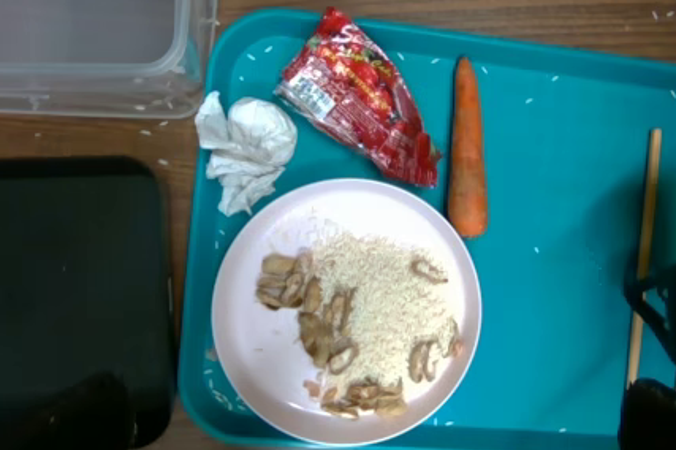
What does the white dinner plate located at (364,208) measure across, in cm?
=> 18.7 cm
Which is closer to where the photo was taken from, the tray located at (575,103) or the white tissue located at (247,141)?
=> The white tissue
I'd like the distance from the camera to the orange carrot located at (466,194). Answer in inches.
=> 14.0 in
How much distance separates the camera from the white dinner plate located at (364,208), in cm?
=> 36.4 cm
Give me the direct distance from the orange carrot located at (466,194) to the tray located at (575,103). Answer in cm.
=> 11.8 cm
